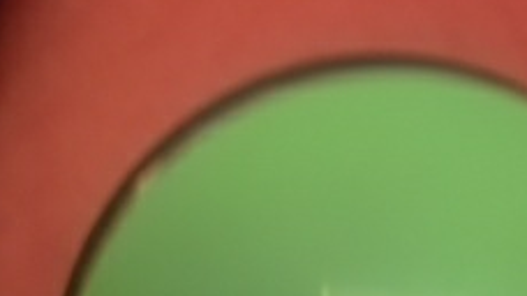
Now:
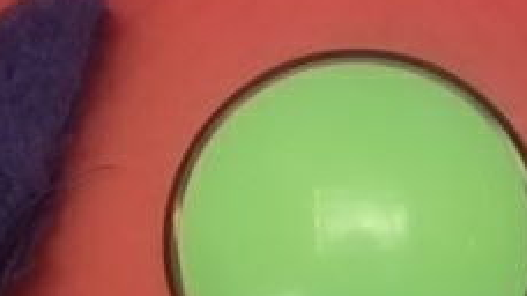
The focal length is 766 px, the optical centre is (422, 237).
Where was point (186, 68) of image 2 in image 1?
[123, 62]
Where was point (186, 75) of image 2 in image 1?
[122, 73]
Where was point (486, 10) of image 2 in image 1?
out of view
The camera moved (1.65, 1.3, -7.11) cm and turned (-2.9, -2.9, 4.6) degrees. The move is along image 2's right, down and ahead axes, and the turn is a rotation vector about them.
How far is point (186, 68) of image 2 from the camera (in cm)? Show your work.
In image 1: (123, 62)
Lens distortion: small
With the camera's turn undone = (123, 62) rotated by (2.9, 2.9, -4.6) degrees = (149, 47)
Disparity in x = 149 − 186 = -37 px
Pixels from centre = 149 − 422 = -273 px
Depth = (focal length × move right − pixels from centre × move ahead) / disparity = (766 × 1.65 − (-273) × (-7.11)) / (-37) = (1263.9 − 1941.03) / (-37) = -677.13 / (-37) = 18.3 cm
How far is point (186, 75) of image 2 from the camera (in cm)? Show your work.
In image 1: (122, 73)
Lens distortion: small
With the camera's turn undone = (122, 73) rotated by (2.9, 2.9, -4.6) degrees = (149, 59)
Disparity in x = 149 − 186 = -37 px
Pixels from centre = 149 − 422 = -273 px
Depth = (focal length × move right − pixels from centre × move ahead) / disparity = (766 × 1.65 − (-273) × (-7.11)) / (-37) = (1263.9 − 1941.03) / (-37) = -677.13 / (-37) = 18.3 cm
